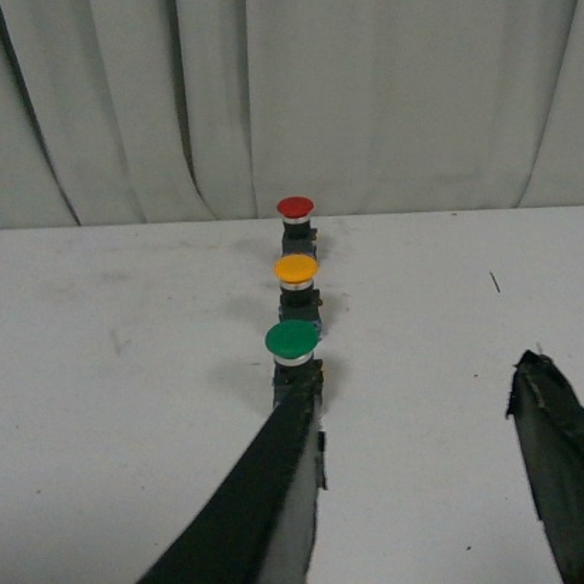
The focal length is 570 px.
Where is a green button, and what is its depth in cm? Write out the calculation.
Position in the image: (293, 340)
Edges: (266, 339), (318, 339)
Size in the image = 318 - 266 = 52 px
Real size ≈ 3.7 cm
Distance = focal length * real size / size in the image = 570 * 3.7 / 52 = 40.6 cm
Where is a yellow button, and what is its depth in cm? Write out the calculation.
Position in the image: (296, 269)
Edges: (275, 268), (317, 268)
Size in the image = 317 - 275 = 42 px
Real size ≈ 3.6 cm
Distance = focal length * real size / size in the image = 570 * 3.6 / 42 = 48.9 cm
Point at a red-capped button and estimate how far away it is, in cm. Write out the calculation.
Position in the image: (293, 208)
Edges: (277, 207), (313, 207)
Size in the image = 313 - 277 = 36 px
Real size ≈ 3.6 cm
Distance = focal length * real size / size in the image = 570 * 3.6 / 36 = 57.0 cm
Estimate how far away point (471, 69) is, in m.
0.604
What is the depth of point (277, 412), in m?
0.085
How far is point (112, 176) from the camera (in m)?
0.664
